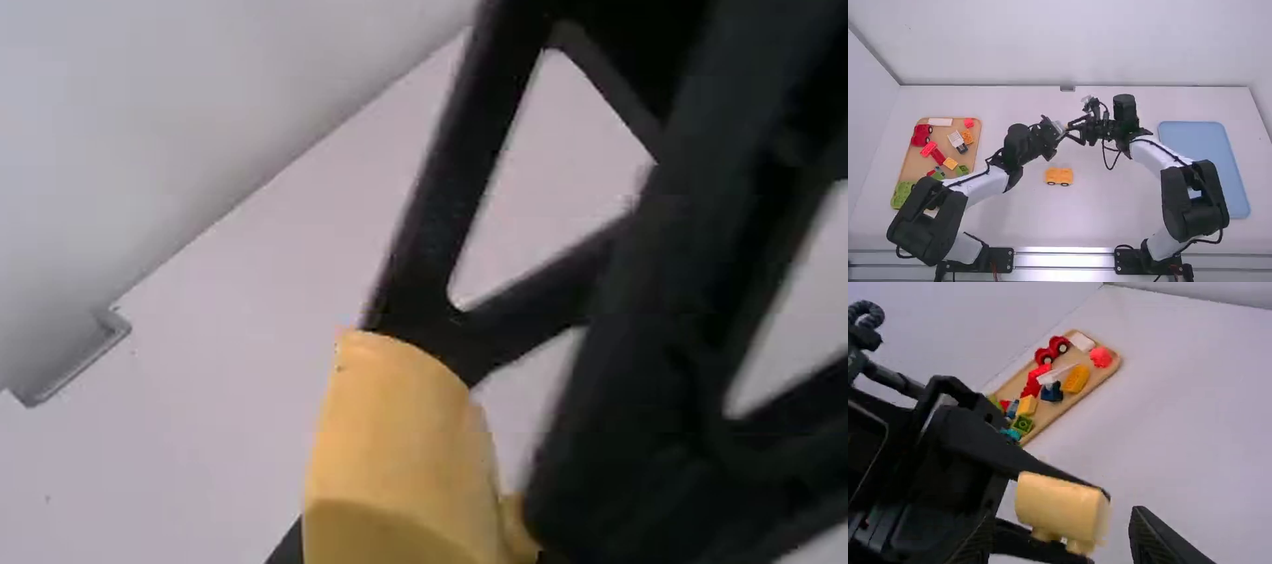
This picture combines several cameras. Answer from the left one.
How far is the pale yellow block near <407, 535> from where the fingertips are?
That's about 0.03 metres.

